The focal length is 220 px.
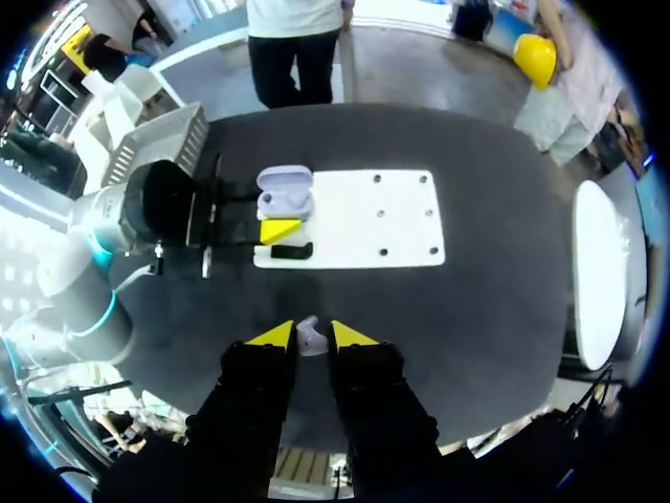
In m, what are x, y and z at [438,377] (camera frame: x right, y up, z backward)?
(0.181, -0.208, -0.266)

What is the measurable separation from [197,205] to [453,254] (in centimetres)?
35.4

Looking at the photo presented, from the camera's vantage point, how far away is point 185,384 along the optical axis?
1.003 feet

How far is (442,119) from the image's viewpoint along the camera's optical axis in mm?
361

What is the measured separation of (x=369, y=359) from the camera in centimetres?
8.0

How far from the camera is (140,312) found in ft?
1.146

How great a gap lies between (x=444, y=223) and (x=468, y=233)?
0.048m

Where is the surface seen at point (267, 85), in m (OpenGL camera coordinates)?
(-0.210, 0.613, -0.674)

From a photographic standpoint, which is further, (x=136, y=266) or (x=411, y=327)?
(x=136, y=266)

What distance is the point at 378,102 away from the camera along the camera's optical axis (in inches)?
47.81

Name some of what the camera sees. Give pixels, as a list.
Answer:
- earbud [305, 332]

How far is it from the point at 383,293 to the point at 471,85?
201.1 cm

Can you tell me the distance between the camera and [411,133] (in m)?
0.361

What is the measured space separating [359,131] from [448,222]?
0.753ft

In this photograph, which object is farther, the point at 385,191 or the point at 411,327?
the point at 385,191

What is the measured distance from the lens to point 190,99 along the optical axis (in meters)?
1.087

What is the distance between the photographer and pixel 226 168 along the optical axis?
0.391 m

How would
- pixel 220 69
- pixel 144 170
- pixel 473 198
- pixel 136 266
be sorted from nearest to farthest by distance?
pixel 144 170, pixel 473 198, pixel 136 266, pixel 220 69
